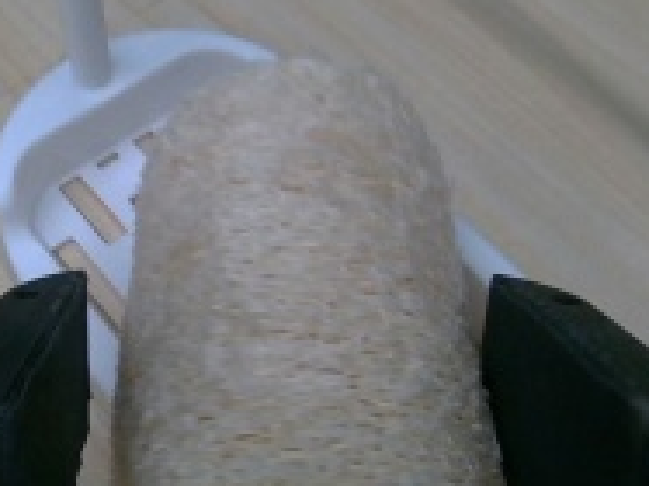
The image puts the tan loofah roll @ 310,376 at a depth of 7.4cm.
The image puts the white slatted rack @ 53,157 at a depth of 13.8cm.
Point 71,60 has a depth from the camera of 13.6cm.
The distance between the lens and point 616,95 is 18.1cm.
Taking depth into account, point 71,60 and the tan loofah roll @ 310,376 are 9.0cm apart.
